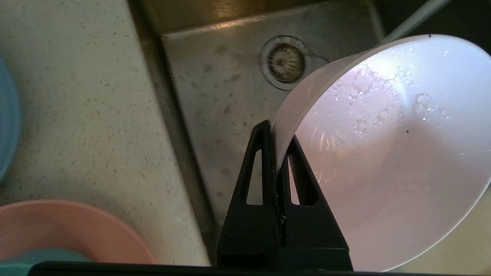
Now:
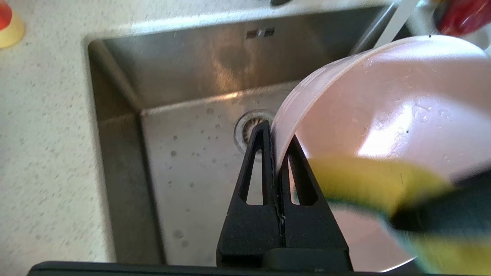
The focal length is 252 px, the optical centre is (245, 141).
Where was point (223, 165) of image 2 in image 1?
[249, 96]
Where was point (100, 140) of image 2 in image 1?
[150, 72]
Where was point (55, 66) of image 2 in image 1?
out of view
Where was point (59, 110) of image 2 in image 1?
[103, 39]
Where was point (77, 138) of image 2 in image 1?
[130, 71]
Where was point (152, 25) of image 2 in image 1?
out of view
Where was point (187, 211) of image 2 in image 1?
[216, 141]
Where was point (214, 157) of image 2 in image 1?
[240, 88]
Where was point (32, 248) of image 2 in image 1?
[112, 180]
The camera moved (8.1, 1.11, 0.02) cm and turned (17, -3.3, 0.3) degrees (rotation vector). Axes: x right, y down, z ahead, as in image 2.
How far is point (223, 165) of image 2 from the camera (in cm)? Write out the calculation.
Same point in image 1: (249, 96)
Lens distortion: small
Corrected for the turn = (249, 96) rotated by (-17, 3.3, -0.3) degrees = (264, 171)
Shift in x = 264 - 223 = 41 px
Pixels from centre = 264 - 245 = 19 px
Depth = (focal length × move right - pixels from centre × move ahead) / shift = (252 × 8.1 - 19 × 0.02) / 41 = (2041.2 - 0.38) / 41 = 2040.82 / 41 = 49.8 cm
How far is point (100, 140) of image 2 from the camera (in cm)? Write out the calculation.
Same point in image 1: (150, 72)
Lens distortion: small
Corrected for the turn = (150, 72) rotated by (-17, 3.3, -0.3) degrees = (169, 149)
Shift in x = 169 - 100 = 69 px
Pixels from centre = 169 - 245 = -76 px
Depth = (focal length × move right - pixels from centre × move ahead) / shift = (252 × 8.1 - (-76) × 0.02) / 69 = (2041.2 - (-1.52)) / 69 = 2042.72 / 69 = 29.6 cm
